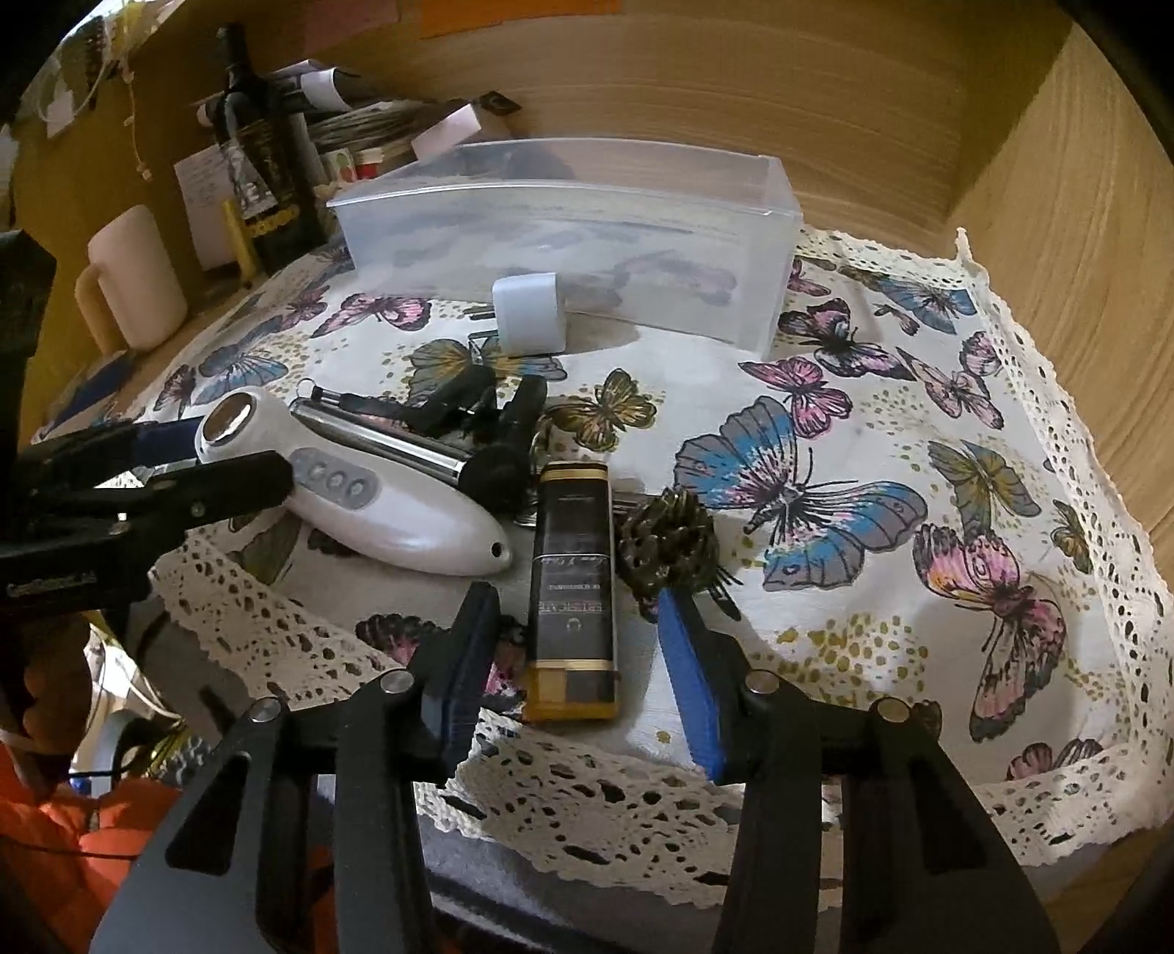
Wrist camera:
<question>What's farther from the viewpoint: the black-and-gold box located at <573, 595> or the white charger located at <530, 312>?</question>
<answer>The white charger</answer>
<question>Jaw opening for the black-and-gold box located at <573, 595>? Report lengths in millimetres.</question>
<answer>22 mm</answer>
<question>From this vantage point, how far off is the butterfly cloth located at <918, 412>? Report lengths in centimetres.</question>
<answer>17.3 cm</answer>
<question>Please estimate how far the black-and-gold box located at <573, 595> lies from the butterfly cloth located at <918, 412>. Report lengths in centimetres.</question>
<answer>18.8 cm</answer>
